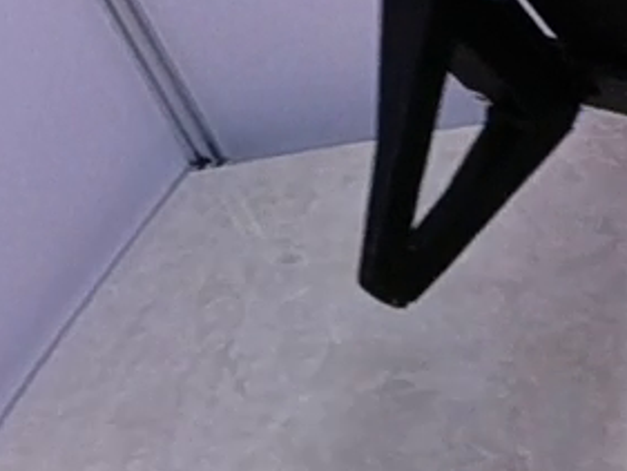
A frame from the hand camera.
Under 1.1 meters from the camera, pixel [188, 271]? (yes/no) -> yes
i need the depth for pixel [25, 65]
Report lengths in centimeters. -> 77.7 centimeters
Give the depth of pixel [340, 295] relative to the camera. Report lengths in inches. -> 23.3 inches
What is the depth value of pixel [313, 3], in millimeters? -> 801 millimeters
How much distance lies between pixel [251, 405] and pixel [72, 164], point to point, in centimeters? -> 40.5 centimeters
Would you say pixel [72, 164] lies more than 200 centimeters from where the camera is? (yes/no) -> no
